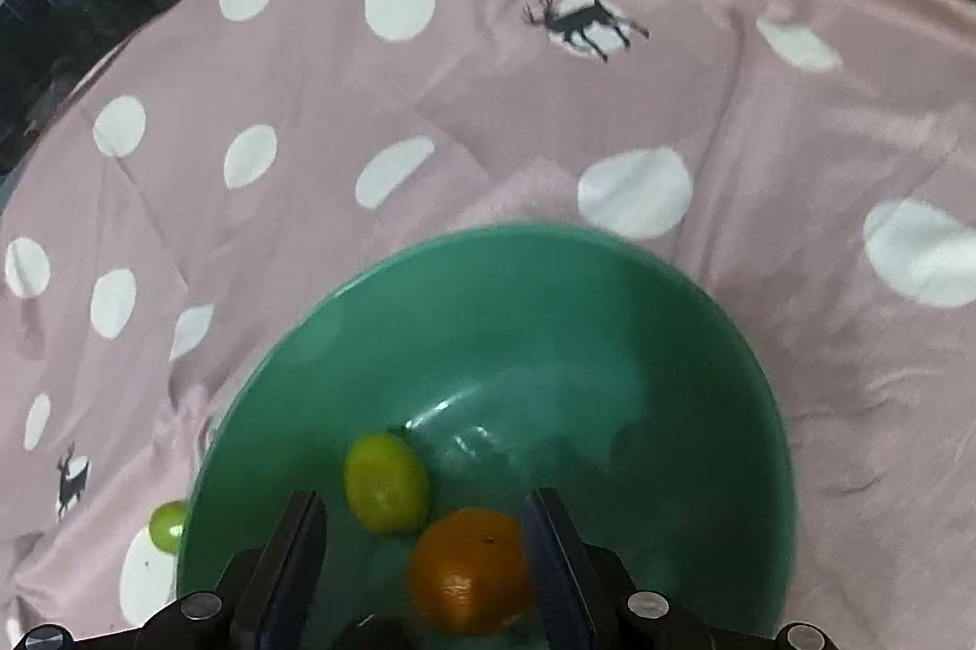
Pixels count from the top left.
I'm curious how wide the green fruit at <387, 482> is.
34 mm
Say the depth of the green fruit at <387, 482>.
217 mm
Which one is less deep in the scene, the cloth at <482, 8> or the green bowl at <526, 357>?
The green bowl
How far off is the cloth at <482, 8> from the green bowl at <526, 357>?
333 mm
